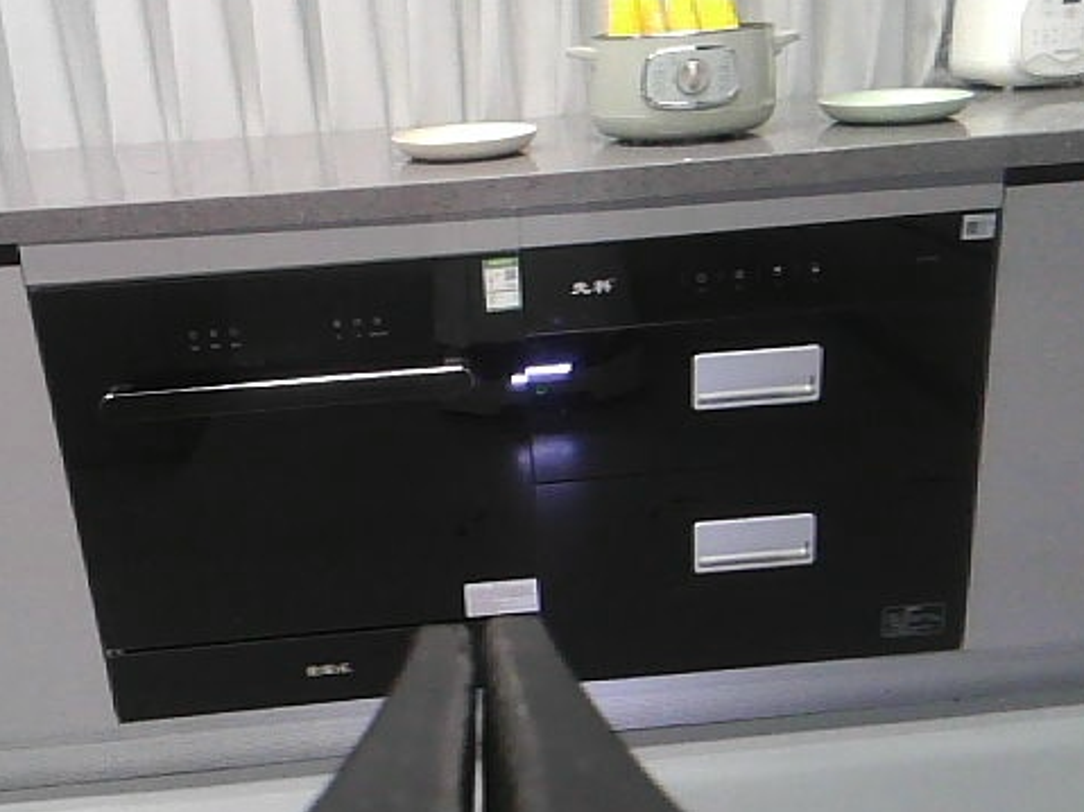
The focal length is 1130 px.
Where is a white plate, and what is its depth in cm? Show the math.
Location: (471, 141)
Endpoints: (392, 141), (528, 141)
Apparent span = 528 - 392 = 136 px
True span ≈ 17.7 cm
Depth = focal length * true span / apparent span = 1130 * 17.7 / 136 = 147.1 cm
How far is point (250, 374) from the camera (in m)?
1.389
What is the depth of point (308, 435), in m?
1.417
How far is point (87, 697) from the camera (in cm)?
153.6
